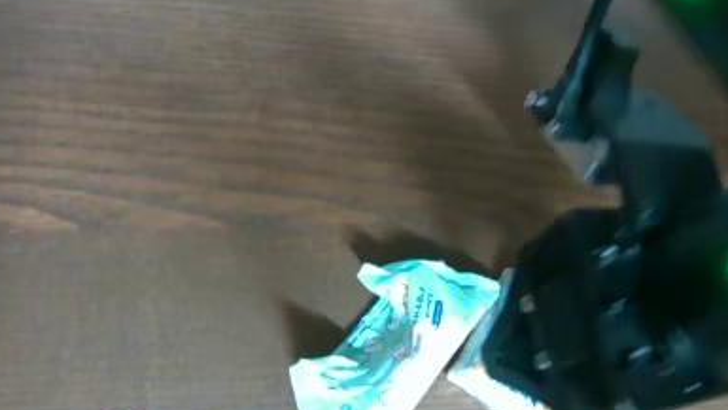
Taking depth into account, what's the distance between point (364,212) and point (263,222) in inches?
Answer: roughly 2.2 inches
Is point (596,286) nearer the camera than point (320,273) is? Yes or no?
Answer: yes
what is distance of point (263,222) to the camera
Answer in inches.
Answer: roughly 13.9 inches
Camera-to-point (364,212) range in inches?
Answer: roughly 14.2 inches
